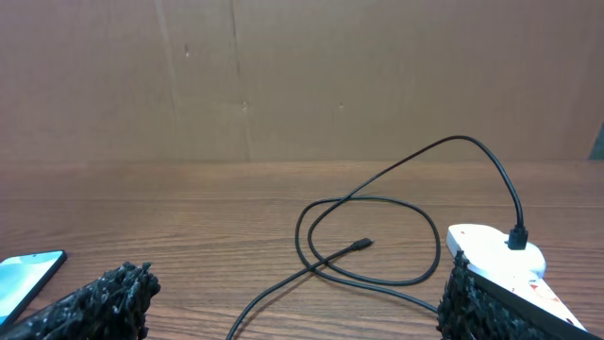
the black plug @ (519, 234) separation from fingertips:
276 mm
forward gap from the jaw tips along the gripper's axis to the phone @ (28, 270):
209 mm
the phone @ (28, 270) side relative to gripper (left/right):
left
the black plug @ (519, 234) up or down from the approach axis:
down
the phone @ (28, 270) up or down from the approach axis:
down
